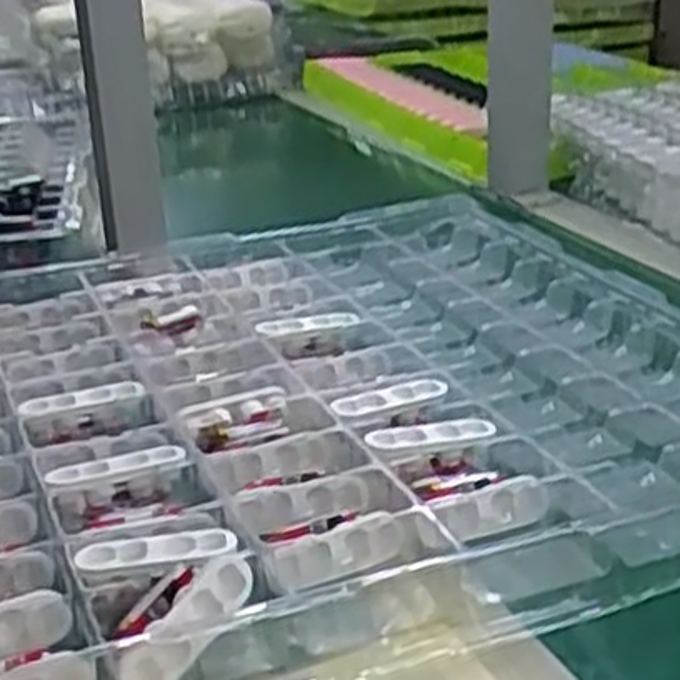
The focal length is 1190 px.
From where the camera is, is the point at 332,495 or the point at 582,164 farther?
the point at 582,164

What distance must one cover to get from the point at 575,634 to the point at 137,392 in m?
0.266

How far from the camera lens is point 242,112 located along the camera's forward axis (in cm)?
157.4

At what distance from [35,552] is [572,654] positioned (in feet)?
0.715

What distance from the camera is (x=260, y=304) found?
0.742 meters

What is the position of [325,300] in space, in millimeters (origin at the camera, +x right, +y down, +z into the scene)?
(-9, -24, 743)

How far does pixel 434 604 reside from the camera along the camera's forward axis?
0.465 metres

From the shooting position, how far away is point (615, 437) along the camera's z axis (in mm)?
583

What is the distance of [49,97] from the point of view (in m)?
1.448

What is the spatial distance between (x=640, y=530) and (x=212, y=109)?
114.7cm

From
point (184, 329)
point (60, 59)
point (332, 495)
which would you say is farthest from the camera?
point (60, 59)

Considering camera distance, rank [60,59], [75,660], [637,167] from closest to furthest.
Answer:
[75,660], [637,167], [60,59]

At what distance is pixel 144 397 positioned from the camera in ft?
1.993

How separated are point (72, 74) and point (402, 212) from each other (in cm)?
68.4

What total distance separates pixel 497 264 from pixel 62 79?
79.2cm

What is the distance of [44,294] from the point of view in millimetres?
777

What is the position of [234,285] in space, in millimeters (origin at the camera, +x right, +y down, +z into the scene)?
(-68, -35, 768)

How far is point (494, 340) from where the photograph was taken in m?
0.710

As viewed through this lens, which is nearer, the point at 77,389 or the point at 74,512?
the point at 74,512

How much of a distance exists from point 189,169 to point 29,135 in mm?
295

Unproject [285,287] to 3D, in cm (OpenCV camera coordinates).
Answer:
(-3.5, -3.4, 77.5)

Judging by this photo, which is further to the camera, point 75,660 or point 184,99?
point 184,99

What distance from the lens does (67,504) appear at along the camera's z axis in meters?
0.529
